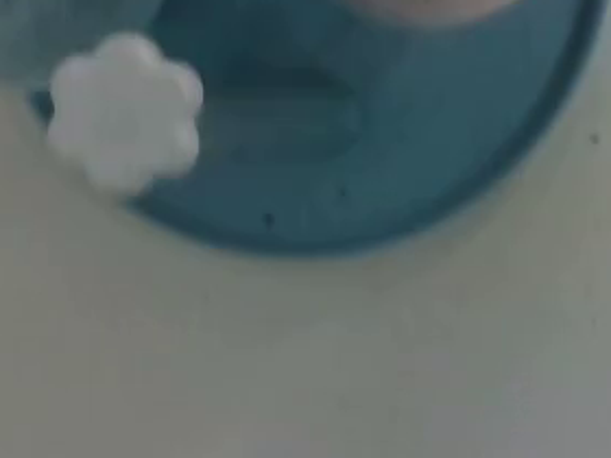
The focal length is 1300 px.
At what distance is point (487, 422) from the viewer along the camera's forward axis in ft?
1.261

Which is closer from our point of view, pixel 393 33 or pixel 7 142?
pixel 393 33

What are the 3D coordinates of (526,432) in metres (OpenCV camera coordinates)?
(0.064, 0.059, 0.381)

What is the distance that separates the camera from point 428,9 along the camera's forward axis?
29.9 centimetres

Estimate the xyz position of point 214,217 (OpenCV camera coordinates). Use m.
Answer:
(-0.028, -0.004, 0.404)

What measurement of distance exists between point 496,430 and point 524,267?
0.049 m

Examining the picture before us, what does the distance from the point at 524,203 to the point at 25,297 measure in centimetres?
16.7

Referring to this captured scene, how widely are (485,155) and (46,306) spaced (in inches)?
6.03

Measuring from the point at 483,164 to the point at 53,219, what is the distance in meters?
0.143

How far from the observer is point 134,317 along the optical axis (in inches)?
16.55

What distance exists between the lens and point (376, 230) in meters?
0.387

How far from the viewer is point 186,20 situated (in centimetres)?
40.1

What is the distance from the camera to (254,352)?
407 millimetres

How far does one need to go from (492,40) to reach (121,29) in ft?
0.356

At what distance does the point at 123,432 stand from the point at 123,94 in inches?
7.58

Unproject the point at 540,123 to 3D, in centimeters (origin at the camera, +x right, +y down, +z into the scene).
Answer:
(6.7, -3.0, 37.0)

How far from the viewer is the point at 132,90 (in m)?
0.256

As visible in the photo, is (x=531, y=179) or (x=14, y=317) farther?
(x=14, y=317)

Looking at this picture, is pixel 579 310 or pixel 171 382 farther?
pixel 171 382

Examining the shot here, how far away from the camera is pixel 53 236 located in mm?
427

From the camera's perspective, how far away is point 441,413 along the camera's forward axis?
15.31 inches
